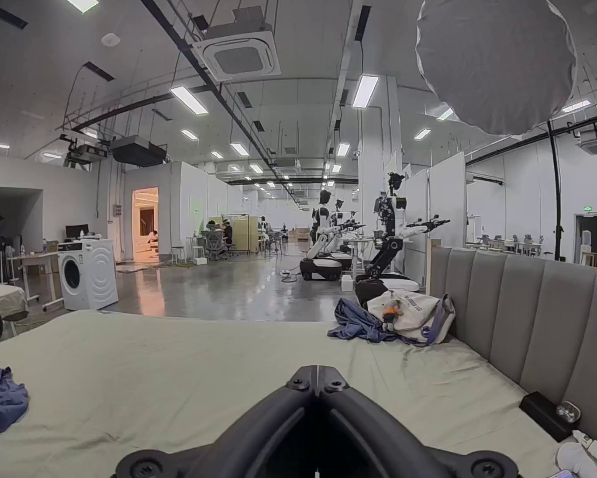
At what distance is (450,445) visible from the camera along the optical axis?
29.9 centimetres

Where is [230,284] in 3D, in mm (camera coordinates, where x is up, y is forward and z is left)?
(-766, 4182, 1186)

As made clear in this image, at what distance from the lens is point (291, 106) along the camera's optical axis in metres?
7.024

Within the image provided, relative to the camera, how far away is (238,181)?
25.361 feet

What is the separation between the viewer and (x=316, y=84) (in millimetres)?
6222

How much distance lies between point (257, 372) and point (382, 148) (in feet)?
21.469

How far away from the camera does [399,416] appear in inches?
16.58

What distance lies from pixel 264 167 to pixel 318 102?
2722 mm

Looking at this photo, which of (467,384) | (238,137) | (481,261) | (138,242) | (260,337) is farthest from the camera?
(238,137)

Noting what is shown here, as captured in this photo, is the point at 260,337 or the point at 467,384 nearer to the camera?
the point at 467,384

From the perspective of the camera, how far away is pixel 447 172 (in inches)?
104.01

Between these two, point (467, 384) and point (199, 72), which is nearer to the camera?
point (467, 384)

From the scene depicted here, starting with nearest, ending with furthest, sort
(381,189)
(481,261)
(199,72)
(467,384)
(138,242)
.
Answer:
(467,384) → (481,261) → (199,72) → (381,189) → (138,242)

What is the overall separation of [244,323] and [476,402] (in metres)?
0.925

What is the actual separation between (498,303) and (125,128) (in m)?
8.881

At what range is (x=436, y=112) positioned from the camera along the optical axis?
6.261 metres

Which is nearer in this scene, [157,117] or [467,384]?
[467,384]

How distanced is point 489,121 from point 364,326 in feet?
3.633

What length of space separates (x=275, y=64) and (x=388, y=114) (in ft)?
13.334

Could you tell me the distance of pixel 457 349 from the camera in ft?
2.241

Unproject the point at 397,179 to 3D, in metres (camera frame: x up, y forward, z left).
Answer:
(0.695, 2.642, -1.112)

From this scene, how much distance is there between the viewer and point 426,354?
69.1 cm

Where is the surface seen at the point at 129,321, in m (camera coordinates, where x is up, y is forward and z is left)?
(-0.368, 0.981, 0.827)
